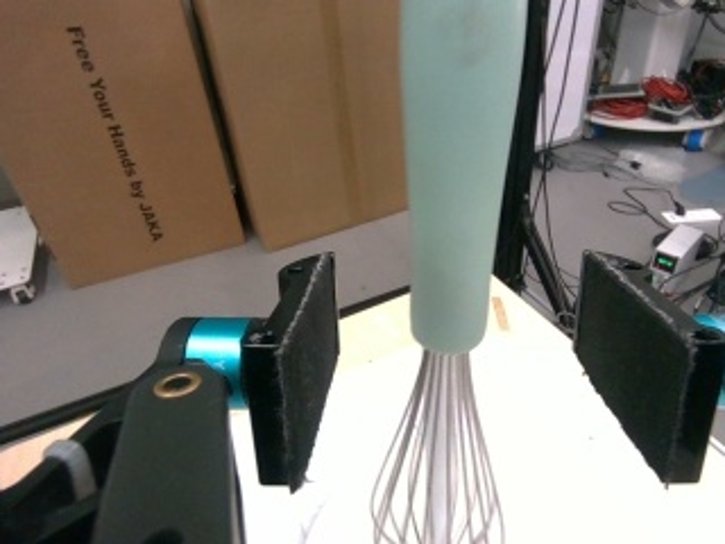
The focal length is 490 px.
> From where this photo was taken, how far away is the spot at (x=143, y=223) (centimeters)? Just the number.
189
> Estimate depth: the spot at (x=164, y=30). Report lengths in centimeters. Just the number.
158
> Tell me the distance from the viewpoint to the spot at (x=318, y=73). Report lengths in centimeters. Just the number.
173
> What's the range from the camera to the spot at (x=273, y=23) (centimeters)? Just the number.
159
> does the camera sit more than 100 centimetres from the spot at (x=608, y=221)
yes
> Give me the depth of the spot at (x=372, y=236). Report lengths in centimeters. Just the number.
204
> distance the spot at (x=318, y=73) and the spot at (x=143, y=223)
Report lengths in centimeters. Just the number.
84
